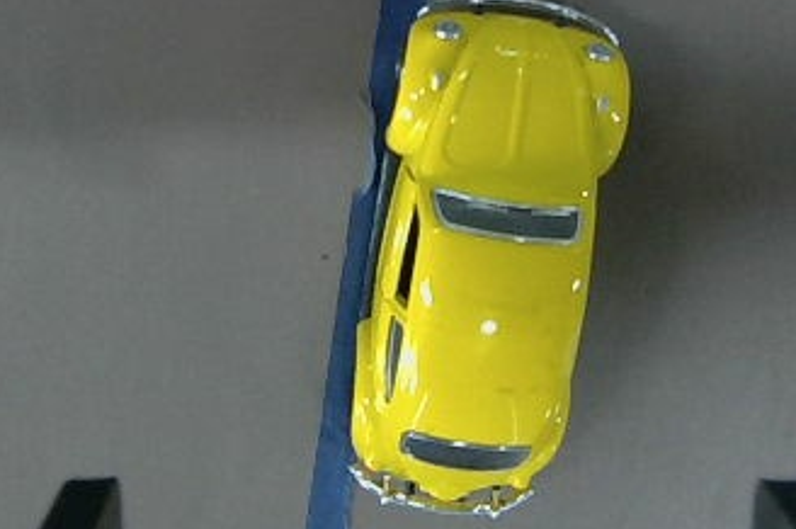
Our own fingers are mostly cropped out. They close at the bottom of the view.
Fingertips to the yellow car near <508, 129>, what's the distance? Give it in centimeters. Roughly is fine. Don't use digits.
Eight centimetres.
